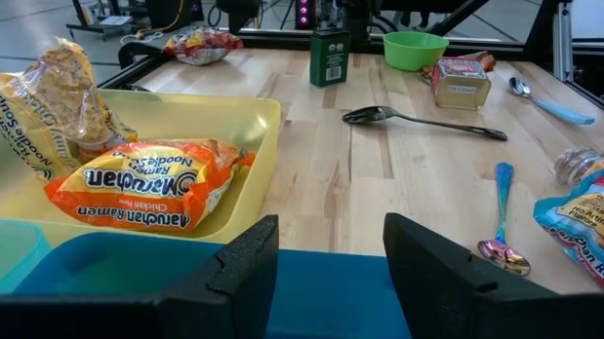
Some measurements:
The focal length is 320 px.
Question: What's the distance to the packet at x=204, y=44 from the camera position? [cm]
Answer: 58.6 cm

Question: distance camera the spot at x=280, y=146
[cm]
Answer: 37.6 cm

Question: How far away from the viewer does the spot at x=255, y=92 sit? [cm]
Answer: 51.2 cm

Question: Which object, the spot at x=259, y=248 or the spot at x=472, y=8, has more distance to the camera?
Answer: the spot at x=472, y=8

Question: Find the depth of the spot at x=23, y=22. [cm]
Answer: 475.4 cm

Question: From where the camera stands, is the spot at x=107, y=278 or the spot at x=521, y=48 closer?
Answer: the spot at x=107, y=278

